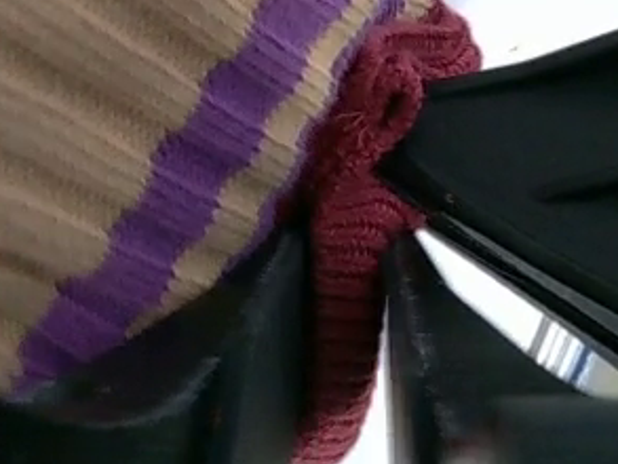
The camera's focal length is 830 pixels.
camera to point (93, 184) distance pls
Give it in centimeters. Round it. 11 centimeters
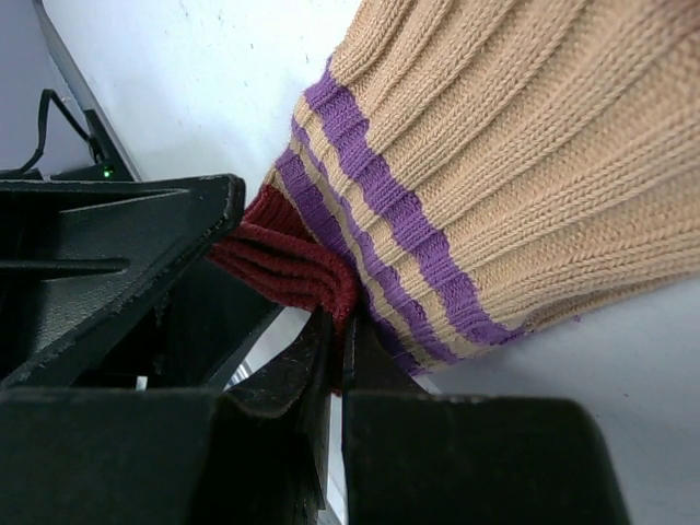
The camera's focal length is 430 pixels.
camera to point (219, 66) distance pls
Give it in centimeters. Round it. 17 centimeters
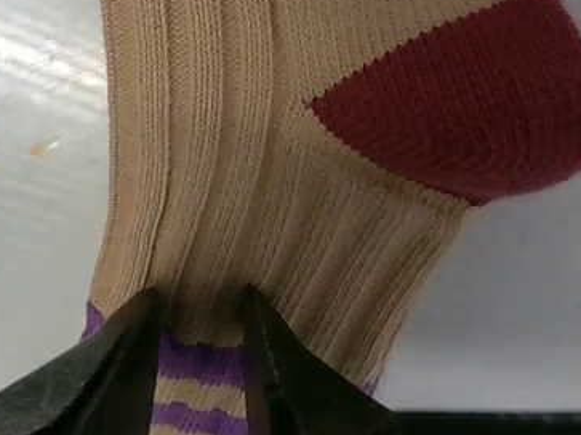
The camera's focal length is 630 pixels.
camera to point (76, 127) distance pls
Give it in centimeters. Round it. 13 centimeters
